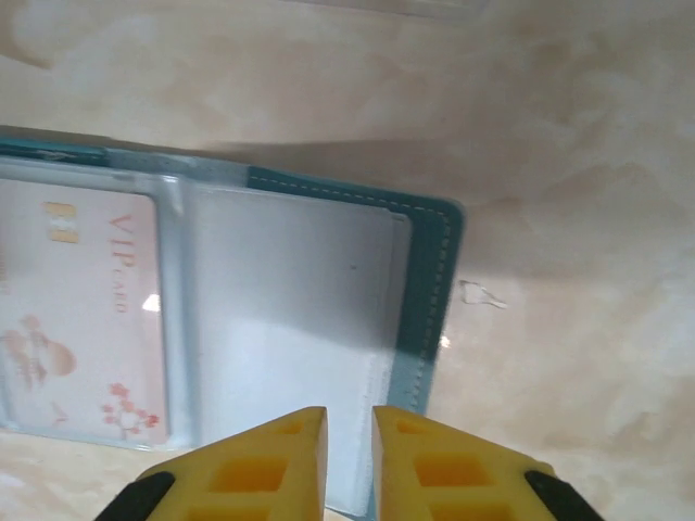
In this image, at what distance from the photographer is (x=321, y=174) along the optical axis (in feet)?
0.395

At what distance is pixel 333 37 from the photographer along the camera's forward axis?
0.109m

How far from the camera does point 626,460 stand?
149 mm

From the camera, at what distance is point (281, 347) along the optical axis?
14.0cm

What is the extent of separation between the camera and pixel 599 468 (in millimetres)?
150

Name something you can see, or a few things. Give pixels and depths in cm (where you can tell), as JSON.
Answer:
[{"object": "clear sleeve", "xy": [293, 315]}, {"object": "card holder", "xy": [430, 293], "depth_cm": 13.1}]

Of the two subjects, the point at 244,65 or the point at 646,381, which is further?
the point at 646,381

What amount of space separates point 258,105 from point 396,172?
0.042m

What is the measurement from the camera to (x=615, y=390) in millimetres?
139

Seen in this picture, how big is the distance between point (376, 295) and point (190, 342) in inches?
2.35

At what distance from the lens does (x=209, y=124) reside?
0.118 metres

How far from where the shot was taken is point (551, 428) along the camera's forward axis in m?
0.146

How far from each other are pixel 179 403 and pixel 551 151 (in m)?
0.137

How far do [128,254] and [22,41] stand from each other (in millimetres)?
62

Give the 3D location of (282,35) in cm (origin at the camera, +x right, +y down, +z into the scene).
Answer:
(-1.7, -5.9, 10.9)

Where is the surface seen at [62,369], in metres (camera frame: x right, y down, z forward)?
(-0.093, 0.034, 0.137)

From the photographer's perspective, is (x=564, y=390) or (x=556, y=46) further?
(x=564, y=390)
